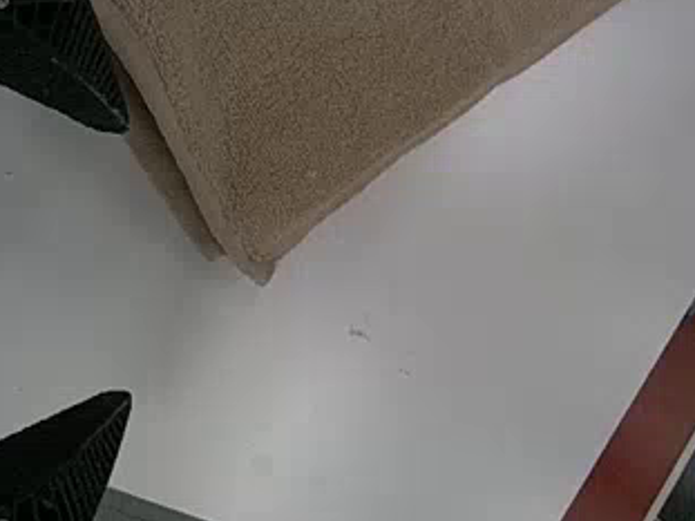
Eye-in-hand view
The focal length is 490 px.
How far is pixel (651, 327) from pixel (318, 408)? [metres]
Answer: They're about 0.35 metres apart.
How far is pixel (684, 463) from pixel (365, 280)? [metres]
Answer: They're about 2.98 metres apart.
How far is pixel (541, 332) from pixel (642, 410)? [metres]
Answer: They're about 2.22 metres apart.
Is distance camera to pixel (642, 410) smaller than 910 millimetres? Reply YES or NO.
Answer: NO.
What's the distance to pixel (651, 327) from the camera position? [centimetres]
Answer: Its depth is about 46 centimetres.
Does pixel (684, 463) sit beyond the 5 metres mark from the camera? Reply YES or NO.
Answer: NO.
